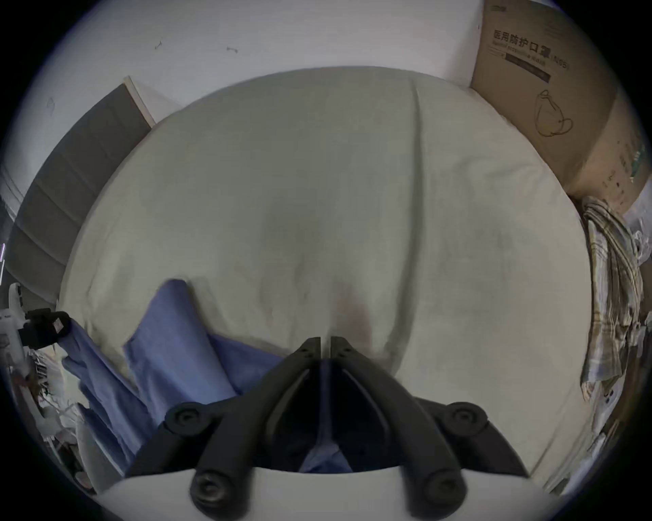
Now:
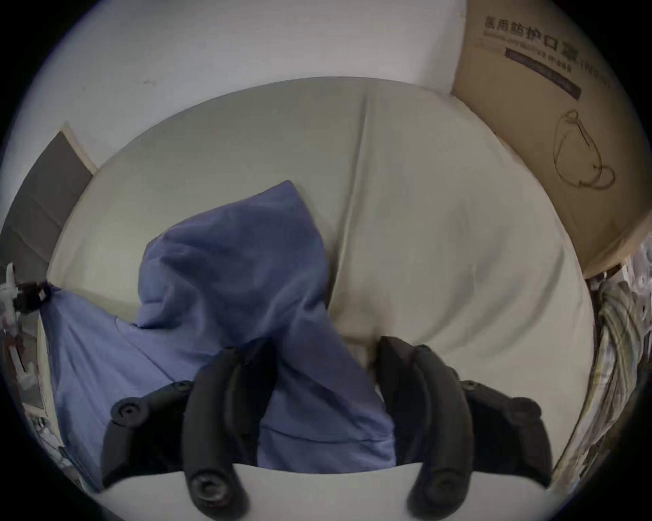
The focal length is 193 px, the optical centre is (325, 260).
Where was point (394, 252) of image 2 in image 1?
[438, 129]
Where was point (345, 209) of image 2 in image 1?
[415, 117]
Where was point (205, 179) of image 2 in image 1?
[333, 101]
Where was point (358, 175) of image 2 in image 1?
[417, 109]
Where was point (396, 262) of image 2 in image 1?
[439, 131]
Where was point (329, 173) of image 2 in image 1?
[404, 107]
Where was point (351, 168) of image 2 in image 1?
[413, 107]
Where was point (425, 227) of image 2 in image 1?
[449, 127]
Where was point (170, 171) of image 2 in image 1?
[295, 98]
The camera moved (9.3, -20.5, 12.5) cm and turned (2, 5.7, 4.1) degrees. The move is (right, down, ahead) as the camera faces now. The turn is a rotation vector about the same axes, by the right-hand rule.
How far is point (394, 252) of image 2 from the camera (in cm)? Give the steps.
Match in image 1: (438, 129)
Lens distortion: too large to triangulate
Depth by eye: about 12.2 cm
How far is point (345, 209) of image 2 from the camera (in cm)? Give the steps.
Match in image 1: (415, 117)
Lens distortion: too large to triangulate
Depth by eye: about 13.9 cm
